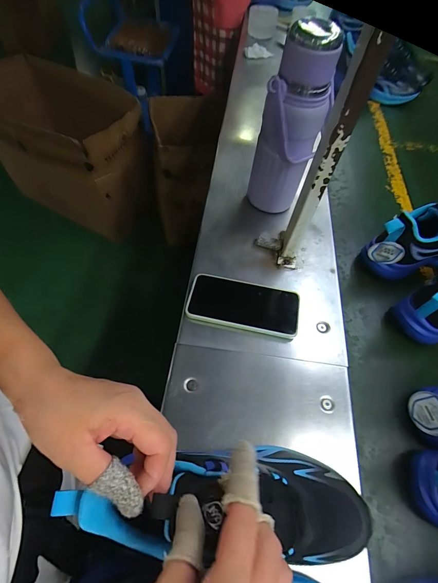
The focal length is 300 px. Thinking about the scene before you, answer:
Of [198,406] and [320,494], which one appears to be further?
[198,406]

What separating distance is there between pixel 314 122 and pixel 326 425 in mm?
403

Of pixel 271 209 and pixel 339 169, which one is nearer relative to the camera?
pixel 271 209

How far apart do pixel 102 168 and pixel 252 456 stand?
3.877 ft

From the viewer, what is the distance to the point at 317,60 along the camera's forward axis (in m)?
0.367

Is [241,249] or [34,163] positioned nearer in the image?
[241,249]

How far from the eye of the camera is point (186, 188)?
1154 millimetres

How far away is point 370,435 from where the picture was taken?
384 mm

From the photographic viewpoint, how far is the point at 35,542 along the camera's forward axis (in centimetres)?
25.0

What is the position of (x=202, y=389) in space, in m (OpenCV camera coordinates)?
(-0.021, 0.126, 0.381)

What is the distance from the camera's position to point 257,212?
1.865 feet

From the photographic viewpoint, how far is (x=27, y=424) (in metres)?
0.200

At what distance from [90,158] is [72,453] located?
1102mm

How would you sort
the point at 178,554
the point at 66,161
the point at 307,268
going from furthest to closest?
the point at 66,161, the point at 307,268, the point at 178,554

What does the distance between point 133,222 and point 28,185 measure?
526 millimetres

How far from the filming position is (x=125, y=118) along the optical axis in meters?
1.117

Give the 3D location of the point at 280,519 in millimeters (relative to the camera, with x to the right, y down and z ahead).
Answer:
(51, 190, 246)

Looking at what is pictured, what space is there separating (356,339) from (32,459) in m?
0.424

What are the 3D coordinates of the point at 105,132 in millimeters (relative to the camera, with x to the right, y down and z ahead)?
(-382, -536, 993)

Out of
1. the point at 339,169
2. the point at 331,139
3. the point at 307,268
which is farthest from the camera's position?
the point at 339,169

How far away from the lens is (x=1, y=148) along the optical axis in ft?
4.023

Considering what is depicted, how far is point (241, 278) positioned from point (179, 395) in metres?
0.199

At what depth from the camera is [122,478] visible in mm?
204
